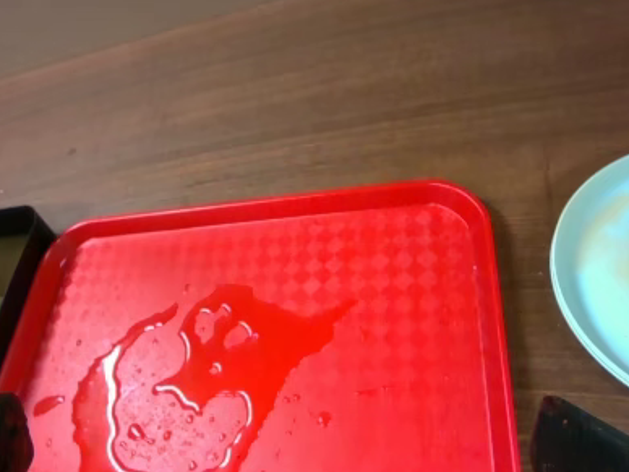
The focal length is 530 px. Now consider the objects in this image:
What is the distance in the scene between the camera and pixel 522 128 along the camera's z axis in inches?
17.29

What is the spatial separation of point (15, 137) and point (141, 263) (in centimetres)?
32.6

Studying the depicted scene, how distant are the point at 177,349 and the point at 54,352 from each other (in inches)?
4.91

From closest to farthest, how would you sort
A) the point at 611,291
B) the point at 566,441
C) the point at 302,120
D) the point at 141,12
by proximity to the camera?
the point at 566,441
the point at 611,291
the point at 302,120
the point at 141,12

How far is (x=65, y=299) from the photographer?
0.480m

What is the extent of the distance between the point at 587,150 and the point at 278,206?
246 millimetres

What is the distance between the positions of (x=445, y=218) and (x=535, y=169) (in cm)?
7.9

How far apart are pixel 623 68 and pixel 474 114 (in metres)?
0.121

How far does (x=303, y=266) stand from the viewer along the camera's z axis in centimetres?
42.6

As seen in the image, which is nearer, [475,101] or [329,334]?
[329,334]

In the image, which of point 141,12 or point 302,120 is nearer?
point 302,120

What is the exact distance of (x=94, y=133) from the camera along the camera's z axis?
60.5 centimetres

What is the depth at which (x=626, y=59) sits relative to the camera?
0.446m

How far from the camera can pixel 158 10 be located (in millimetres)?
650

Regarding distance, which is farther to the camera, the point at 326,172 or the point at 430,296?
the point at 326,172

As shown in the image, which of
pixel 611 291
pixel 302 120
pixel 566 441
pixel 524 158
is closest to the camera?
pixel 566 441

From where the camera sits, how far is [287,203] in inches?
17.71

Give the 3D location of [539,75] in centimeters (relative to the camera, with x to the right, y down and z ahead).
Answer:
(19.3, -13.8, 46.3)

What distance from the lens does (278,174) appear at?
0.488 meters

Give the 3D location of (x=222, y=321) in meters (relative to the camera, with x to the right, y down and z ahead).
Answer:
(-0.074, 0.069, 0.420)

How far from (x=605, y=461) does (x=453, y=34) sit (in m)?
0.507

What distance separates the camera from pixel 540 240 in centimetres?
38.5

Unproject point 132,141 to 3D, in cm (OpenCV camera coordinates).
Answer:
(-20.6, -10.6, 57.8)
